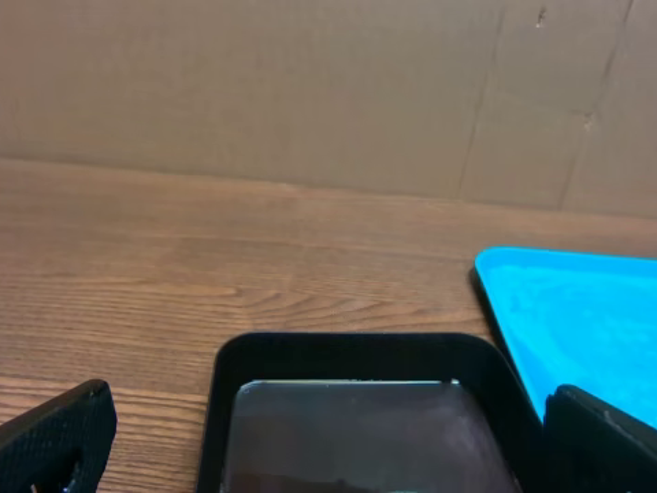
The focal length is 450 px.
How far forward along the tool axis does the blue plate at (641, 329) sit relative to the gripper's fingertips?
About 253 millimetres
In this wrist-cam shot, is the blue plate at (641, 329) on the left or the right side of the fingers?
Right
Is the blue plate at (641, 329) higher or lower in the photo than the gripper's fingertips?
Higher
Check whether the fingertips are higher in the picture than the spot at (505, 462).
Yes
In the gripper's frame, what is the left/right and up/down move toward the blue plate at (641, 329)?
278 millimetres to the right; 167 millimetres down
